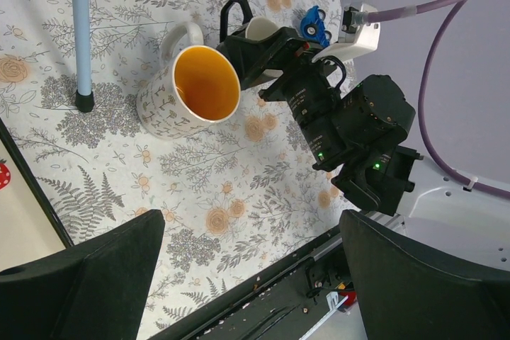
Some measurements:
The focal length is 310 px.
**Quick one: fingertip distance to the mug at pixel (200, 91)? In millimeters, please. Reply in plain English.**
The distance from the fingertips to the mug at pixel (200, 91) is 294 mm.

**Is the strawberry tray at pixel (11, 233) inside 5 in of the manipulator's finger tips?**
Nope

